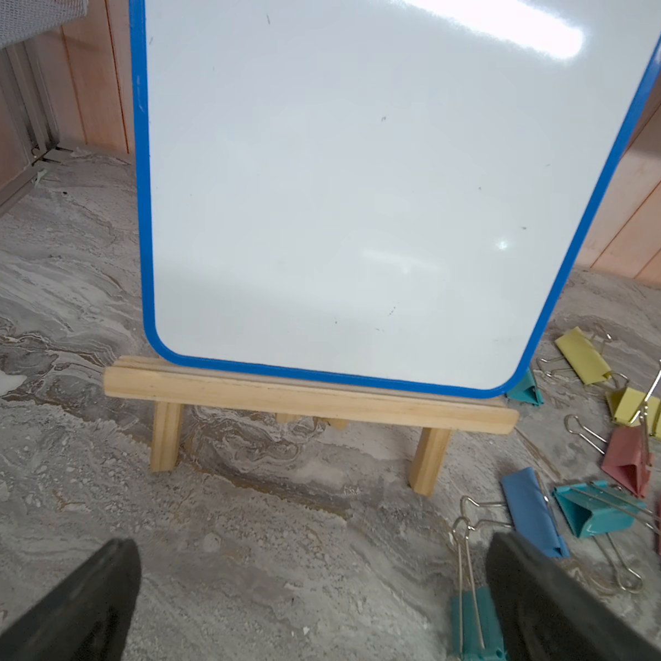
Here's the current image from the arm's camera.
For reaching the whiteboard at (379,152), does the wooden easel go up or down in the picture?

up

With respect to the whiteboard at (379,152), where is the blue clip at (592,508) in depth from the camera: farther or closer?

farther

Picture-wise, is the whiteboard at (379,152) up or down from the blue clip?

up

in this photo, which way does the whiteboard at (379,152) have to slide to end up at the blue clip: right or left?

right

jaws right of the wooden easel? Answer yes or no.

yes

